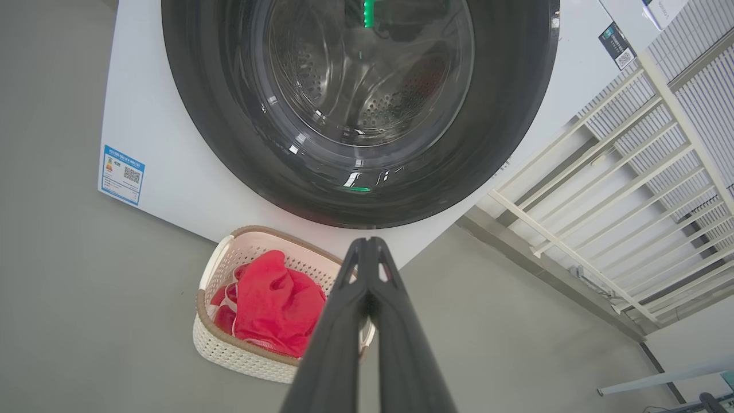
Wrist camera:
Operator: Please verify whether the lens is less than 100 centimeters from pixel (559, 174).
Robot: no
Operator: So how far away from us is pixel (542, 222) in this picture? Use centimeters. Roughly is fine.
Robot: 161 centimeters
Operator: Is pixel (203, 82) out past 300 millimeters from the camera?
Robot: yes
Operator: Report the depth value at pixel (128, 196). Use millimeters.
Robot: 500 millimeters
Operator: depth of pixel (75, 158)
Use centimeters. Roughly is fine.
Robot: 49 centimeters
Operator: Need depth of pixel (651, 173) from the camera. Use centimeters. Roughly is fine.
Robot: 136 centimeters
